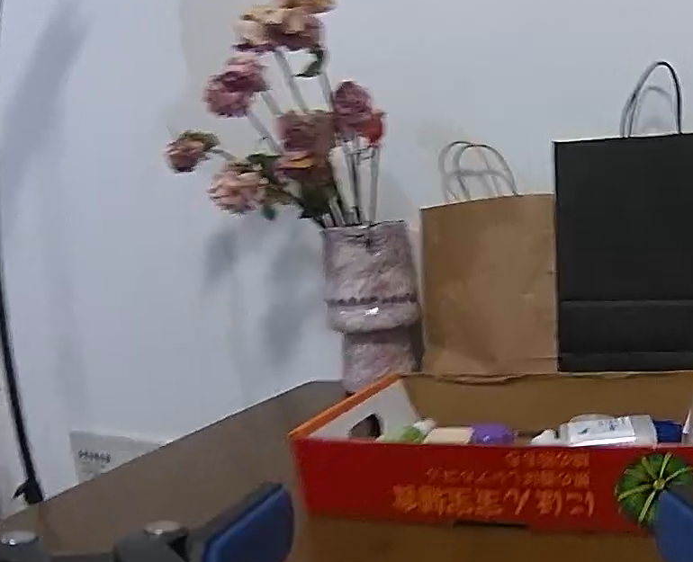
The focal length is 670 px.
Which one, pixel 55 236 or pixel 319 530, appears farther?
pixel 55 236

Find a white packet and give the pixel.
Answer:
(607,430)

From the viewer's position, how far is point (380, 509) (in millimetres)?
513

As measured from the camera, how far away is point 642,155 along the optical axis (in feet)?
2.410

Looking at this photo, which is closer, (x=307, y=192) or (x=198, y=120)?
(x=307, y=192)

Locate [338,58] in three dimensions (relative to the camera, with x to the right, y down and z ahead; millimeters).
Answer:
(-22, -361, 1055)

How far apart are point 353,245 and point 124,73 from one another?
74.0cm

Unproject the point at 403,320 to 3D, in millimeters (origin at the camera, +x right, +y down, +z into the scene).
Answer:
(80, 56, 939)

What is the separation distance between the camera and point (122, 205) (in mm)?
1348

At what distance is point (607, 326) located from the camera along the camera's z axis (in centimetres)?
76.5

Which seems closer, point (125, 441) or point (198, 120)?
point (198, 120)

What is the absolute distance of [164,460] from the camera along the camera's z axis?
2.405ft

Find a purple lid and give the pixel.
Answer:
(496, 432)

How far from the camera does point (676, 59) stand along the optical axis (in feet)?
2.592

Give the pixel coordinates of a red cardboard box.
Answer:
(476, 488)

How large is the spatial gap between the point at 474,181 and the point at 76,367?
1.043 metres

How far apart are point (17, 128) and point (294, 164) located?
1.076m

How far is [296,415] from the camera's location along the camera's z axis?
88.4 centimetres

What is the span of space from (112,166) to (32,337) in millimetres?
529

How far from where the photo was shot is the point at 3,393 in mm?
1698
